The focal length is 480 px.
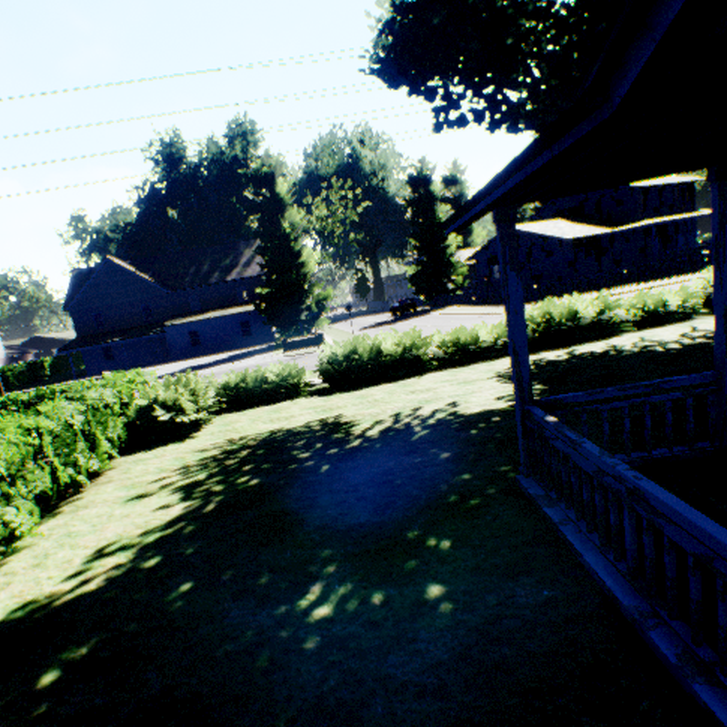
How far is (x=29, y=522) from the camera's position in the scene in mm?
6965

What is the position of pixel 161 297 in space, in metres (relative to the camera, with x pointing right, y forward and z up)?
(-21.27, 49.61, 6.79)

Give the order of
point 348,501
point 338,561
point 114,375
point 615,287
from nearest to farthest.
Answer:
point 338,561 < point 348,501 < point 114,375 < point 615,287

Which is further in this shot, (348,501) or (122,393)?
(122,393)

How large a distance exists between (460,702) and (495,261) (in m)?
49.5

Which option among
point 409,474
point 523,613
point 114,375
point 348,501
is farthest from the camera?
point 114,375

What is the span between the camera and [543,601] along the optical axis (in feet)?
13.8

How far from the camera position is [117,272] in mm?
48622

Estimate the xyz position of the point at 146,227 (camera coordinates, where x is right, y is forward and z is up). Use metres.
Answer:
(-28.62, 62.69, 17.73)

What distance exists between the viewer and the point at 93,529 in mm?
7362

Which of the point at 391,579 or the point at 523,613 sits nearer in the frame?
the point at 523,613

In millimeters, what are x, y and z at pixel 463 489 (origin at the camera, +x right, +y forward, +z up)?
(1405, 6762, -1796)

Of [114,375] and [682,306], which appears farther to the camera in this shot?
[682,306]

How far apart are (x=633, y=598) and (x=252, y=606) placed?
346 centimetres

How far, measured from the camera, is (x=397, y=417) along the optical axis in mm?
11210

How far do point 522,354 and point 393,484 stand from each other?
2741 mm

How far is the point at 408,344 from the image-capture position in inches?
660

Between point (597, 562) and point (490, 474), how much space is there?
2.80 meters

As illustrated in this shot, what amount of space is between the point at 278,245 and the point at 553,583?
38095 mm

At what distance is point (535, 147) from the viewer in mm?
3042

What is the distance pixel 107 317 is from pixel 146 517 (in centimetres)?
4795

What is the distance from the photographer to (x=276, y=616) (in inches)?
177

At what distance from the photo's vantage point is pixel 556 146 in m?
2.89
